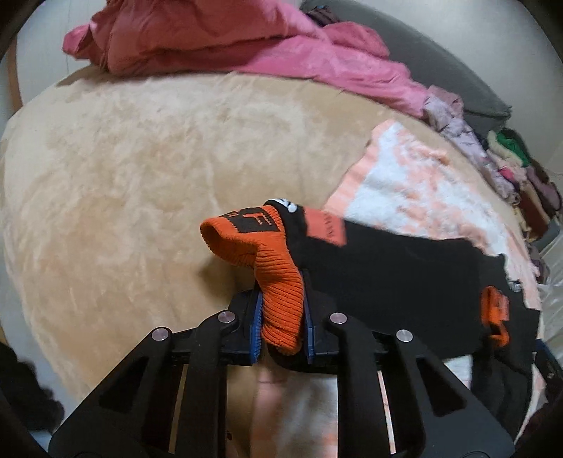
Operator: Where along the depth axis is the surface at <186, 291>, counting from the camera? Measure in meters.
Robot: 0.13
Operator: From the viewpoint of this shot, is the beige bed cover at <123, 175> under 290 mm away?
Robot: Yes.
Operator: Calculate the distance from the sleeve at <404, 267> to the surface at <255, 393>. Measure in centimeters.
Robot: 17
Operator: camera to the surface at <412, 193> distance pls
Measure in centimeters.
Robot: 26
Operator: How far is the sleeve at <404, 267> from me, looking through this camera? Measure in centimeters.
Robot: 18
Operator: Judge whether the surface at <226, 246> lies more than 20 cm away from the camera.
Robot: No.
